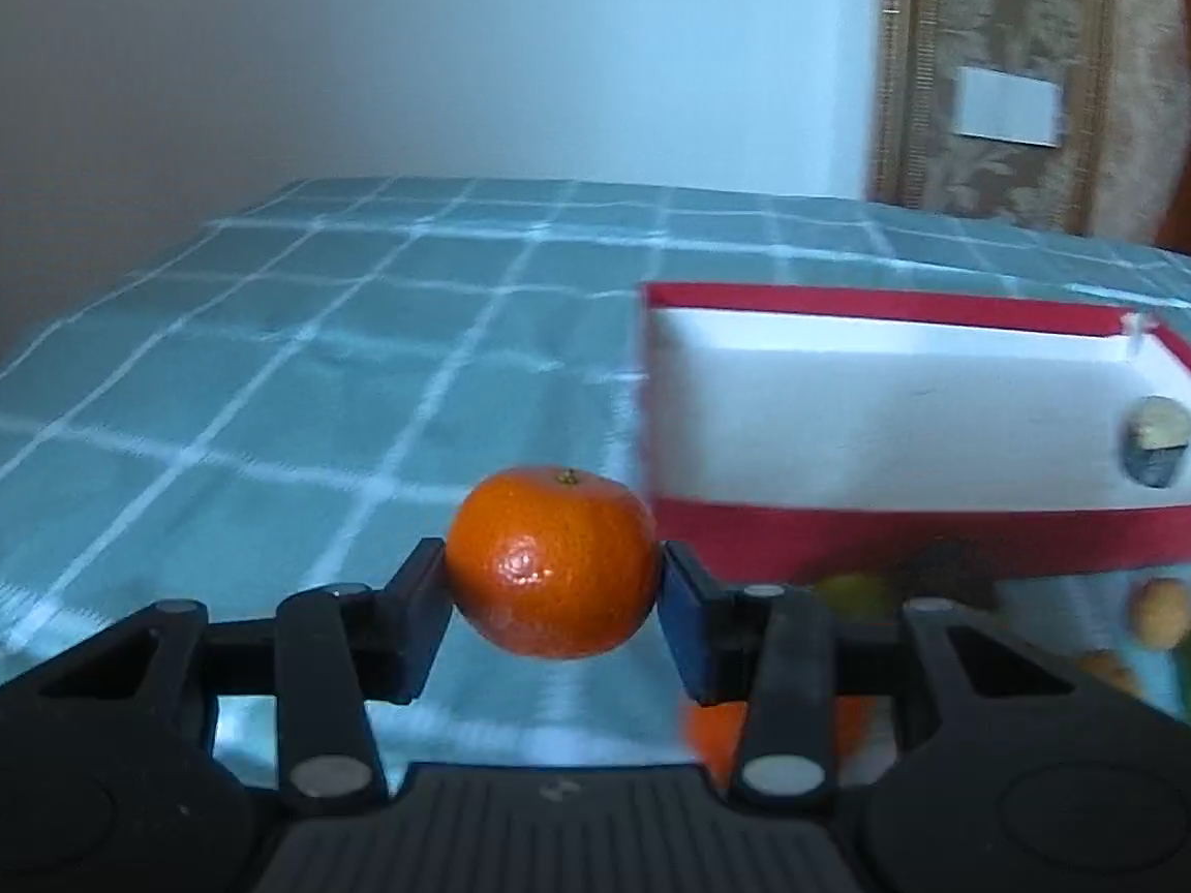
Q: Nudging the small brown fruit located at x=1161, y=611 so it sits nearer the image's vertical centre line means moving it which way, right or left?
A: left
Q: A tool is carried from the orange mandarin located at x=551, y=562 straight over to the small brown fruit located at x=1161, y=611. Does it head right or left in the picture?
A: right
